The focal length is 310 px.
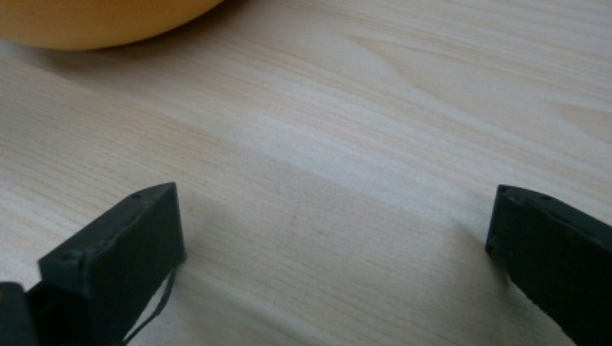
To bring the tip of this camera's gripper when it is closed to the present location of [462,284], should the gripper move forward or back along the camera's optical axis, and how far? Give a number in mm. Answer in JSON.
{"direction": "back", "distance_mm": 17}

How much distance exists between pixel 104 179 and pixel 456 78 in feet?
0.47

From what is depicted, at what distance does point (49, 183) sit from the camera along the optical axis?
0.11 m

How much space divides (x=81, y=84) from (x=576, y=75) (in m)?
0.21

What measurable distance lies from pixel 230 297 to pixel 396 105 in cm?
9.3

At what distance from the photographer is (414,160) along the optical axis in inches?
4.48

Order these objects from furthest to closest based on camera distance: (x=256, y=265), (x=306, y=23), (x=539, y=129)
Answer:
1. (x=306, y=23)
2. (x=539, y=129)
3. (x=256, y=265)

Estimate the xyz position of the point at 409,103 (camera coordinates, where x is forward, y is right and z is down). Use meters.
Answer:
(0.126, 0.042, -0.028)

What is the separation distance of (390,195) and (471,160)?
0.03 meters

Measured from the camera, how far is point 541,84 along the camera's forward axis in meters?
0.13

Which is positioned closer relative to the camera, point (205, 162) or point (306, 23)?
point (205, 162)

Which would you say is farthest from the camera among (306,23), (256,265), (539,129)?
(306,23)

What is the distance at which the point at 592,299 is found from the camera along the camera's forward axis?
0.198 ft

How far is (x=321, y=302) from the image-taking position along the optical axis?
0.09 m

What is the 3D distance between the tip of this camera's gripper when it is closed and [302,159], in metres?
0.02

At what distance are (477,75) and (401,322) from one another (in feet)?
0.34

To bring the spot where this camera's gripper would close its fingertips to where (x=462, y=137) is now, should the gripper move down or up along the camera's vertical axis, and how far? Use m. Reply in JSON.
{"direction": "up", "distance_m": 0.022}

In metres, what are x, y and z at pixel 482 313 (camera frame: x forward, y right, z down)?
(0.091, 0.052, 0.041)

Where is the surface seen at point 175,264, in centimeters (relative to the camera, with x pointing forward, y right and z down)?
(8.6, -3.6, 2.5)

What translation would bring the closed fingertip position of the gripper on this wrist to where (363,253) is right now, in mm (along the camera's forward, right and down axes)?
(-13, 9, 17)

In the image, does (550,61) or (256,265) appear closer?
(256,265)

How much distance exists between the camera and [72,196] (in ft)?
0.35

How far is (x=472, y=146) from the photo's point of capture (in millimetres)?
117

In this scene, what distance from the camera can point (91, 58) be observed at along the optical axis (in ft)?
0.45

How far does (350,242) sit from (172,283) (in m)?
0.06

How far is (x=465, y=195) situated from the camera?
10.8 centimetres

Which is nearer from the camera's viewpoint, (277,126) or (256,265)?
(256,265)
